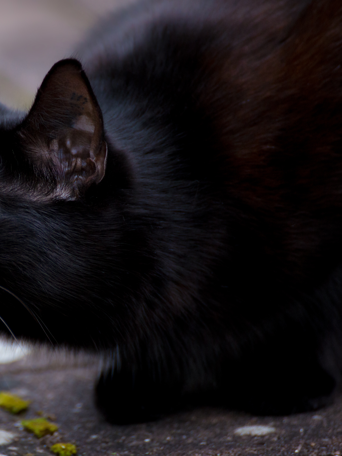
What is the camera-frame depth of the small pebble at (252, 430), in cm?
187.3
